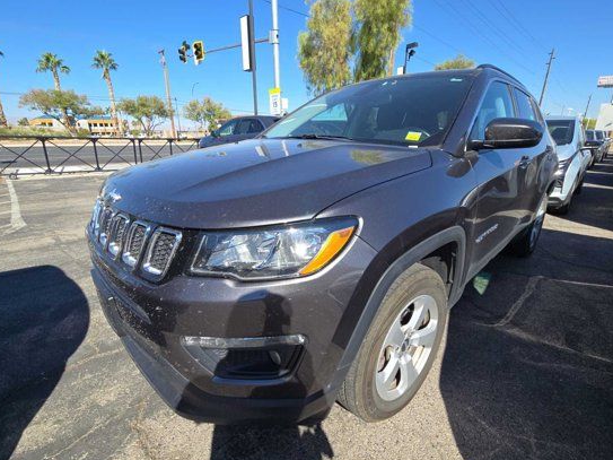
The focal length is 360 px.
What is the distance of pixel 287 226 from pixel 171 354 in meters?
0.68

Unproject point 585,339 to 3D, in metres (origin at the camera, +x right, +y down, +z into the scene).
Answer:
(2.03, 0.80, 2.64)

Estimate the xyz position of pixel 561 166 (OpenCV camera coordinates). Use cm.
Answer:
(406, -101, 578)

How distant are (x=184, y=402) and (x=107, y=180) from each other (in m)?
1.49

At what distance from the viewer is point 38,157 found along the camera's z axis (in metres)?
20.2

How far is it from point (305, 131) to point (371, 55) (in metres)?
20.8

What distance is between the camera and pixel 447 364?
2341mm

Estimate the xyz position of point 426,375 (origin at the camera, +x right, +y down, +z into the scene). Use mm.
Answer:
(683, 834, 2039)

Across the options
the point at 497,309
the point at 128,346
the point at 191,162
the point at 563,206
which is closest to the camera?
the point at 128,346

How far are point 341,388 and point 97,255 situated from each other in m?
1.38

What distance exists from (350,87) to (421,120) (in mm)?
1197

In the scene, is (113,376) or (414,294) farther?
(113,376)

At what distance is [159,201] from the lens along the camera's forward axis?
1.46 metres

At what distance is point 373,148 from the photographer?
6.60ft

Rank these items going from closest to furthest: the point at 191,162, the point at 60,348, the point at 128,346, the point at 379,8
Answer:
1. the point at 128,346
2. the point at 191,162
3. the point at 60,348
4. the point at 379,8

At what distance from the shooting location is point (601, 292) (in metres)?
3.41

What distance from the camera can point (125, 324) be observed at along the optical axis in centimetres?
162

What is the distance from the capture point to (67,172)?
12449mm

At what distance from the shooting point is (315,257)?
1.28 meters

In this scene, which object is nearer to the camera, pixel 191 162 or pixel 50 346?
pixel 191 162

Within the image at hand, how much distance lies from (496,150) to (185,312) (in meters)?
2.30

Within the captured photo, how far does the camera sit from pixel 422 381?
2.00 metres

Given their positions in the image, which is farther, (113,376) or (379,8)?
(379,8)
